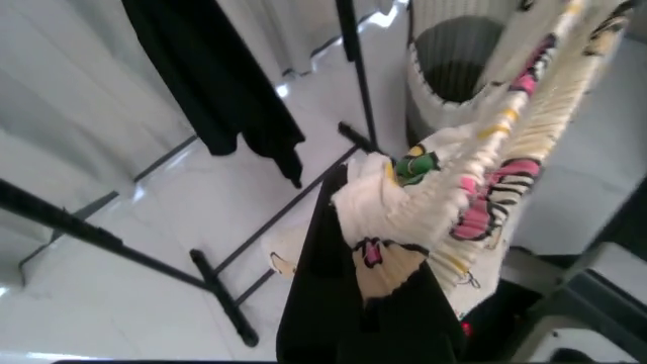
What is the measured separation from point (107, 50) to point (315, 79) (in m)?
0.789

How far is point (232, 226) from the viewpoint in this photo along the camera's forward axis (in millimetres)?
1193

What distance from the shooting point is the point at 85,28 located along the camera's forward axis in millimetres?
992

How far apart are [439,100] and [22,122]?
48.52 inches

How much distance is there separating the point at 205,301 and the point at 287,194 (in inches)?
17.74

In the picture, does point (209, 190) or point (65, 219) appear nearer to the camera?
point (65, 219)

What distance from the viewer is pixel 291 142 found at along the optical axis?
78.6cm

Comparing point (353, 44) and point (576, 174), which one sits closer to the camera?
point (353, 44)

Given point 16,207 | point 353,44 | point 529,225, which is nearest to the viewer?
point 16,207

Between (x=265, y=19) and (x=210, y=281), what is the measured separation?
0.988m

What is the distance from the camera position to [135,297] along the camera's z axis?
1.139 meters

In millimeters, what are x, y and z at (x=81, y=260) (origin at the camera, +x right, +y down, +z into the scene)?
(-948, 304, 1277)

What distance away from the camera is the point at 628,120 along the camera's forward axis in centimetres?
103.5

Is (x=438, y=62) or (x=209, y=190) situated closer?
(x=438, y=62)

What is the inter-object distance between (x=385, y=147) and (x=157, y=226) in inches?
36.71

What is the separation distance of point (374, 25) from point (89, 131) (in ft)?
4.256

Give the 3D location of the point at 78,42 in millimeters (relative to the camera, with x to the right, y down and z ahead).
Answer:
(-758, -435, 1007)

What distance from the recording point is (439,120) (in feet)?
2.449

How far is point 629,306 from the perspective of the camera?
0.410 metres

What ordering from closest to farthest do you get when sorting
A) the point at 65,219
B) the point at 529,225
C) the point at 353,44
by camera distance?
the point at 65,219 < the point at 353,44 < the point at 529,225

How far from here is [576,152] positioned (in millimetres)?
1023

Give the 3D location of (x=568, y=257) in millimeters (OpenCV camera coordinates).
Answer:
(508, 153, 672)

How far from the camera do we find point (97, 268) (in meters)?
1.241
